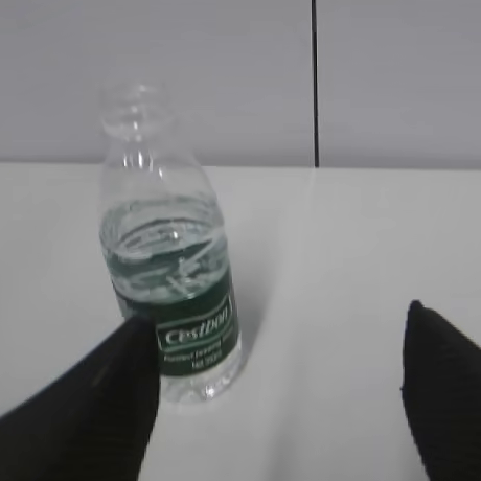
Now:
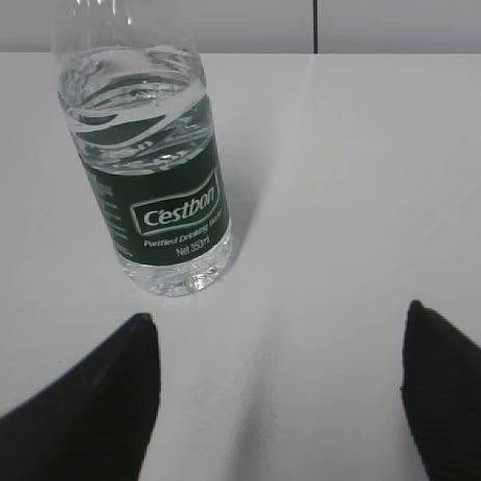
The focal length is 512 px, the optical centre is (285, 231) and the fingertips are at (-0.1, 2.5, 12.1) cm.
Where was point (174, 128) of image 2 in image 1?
[196, 262]
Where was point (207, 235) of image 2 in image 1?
[220, 349]
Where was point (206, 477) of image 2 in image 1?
out of view
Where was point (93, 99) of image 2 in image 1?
[128, 238]
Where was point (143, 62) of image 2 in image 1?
[171, 206]
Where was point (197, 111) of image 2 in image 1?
[216, 246]
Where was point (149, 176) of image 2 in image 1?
[172, 303]
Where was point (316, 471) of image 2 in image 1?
out of view
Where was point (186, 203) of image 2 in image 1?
[203, 323]
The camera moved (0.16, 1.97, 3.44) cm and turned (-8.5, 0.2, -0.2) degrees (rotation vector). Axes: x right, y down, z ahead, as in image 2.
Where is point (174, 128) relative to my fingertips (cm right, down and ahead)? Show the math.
Same point in image 1: (196, 262)
Lens distortion: small
Corrected for the turn = (196, 262) rotated by (8.5, -0.2, 0.2) degrees = (194, 186)
Disparity in y = 186 - 128 = 58 px
Pixels from centre = 186 - 231 = -45 px
Depth = (focal length * move down - pixels from centre * move ahead) / disparity = (512 * 1.97 - (-45) * 3.44) / 58 = (1008.64 - (-154.8)) / 58 = 1163.44 / 58 = 20.1 cm
Right of the camera = (x - centre x) * depth / focal length = (174 - 285) * 20.1 / 512 = -4.4 cm
Down from the camera = (y - centre y) * depth / focal length = (128 - 231) * 20.1 / 512 = -4.0 cm
Offset = (right, down, depth) - fingertips = (-4.4, -4.0, 20.1) - (-0.1, 2.5, 12.1) = (-4.3, -6.5, 8.0) cm
If I closed now, would that point be between the fingertips? no
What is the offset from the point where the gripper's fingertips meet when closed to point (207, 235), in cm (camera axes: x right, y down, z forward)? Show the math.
Same point in image 1: (220, 349)
Lens distortion: small
Corrected for the turn = (220, 349) rotated by (8.5, -0.2, 0.2) degrees = (219, 271)
Disparity in y = 271 - 235 = 36 px
Pixels from centre = 271 - 231 = 40 px
Depth = (focal length * move down - pixels from centre * move ahead) / disparity = (512 * 1.97 - 40 * 3.44) / 36 = (1008.64 - 137.6) / 36 = 871.04 / 36 = 24.2 cm
Right of the camera = (x - centre x) * depth / focal length = (207 - 285) * 24.2 / 512 = -3.7 cm
Down from the camera = (y - centre y) * depth / focal length = (235 - 231) * 24.2 / 512 = 0.2 cm
Offset = (right, down, depth) - fingertips = (-3.7, 0.2, 24.2) - (-0.1, 2.5, 12.1) = (-3.6, -2.3, 12.1) cm
If I closed now, would that point be between the fingertips? no
